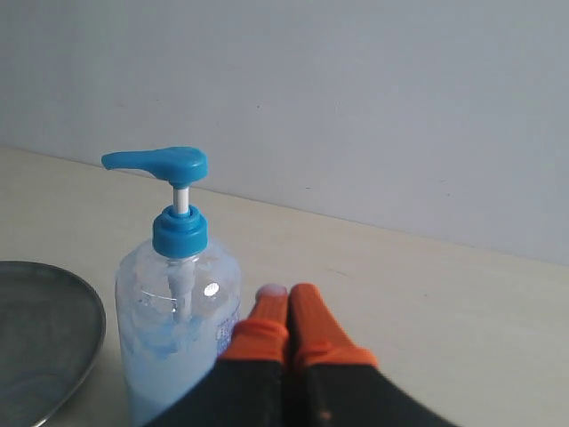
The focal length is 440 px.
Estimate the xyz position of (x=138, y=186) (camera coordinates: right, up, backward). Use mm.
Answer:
(-251, 17, -762)

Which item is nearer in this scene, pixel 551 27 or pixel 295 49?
pixel 551 27

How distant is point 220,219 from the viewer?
698 mm

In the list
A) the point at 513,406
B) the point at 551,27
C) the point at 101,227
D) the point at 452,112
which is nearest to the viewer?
the point at 513,406

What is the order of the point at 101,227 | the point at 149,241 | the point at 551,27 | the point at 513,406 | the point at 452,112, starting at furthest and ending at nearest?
the point at 101,227 → the point at 452,112 → the point at 551,27 → the point at 513,406 → the point at 149,241

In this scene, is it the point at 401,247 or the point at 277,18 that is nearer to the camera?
the point at 277,18

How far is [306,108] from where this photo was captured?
0.657 meters

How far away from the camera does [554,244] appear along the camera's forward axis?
65.4 centimetres

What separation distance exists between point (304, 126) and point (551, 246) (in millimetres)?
409

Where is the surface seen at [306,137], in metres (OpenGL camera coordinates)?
(0.036, 0.092, -0.678)

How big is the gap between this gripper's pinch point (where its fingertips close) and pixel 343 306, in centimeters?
44.8

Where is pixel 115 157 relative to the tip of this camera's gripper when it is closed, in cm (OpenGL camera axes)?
(-10.0, 5.6, -13.7)

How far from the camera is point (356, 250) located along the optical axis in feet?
2.154

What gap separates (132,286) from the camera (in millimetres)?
293

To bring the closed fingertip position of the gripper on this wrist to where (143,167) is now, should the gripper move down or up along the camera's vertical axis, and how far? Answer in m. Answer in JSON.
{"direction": "up", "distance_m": 0.051}

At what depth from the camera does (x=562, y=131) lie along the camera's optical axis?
1.893 ft

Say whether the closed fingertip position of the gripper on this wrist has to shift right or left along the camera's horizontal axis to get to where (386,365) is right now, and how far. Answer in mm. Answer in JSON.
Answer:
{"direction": "right", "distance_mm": 109}

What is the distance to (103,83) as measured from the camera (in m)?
0.729

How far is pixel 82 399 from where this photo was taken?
0.410m

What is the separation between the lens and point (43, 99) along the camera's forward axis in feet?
2.554

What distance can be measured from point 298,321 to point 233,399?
3.1cm

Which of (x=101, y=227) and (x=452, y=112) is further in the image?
(x=101, y=227)

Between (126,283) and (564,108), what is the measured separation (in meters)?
0.562

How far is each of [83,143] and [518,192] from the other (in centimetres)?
72.7

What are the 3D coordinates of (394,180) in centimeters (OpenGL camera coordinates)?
(17.0, 2.5, -67.3)

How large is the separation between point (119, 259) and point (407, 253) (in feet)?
1.353

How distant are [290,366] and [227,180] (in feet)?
2.164
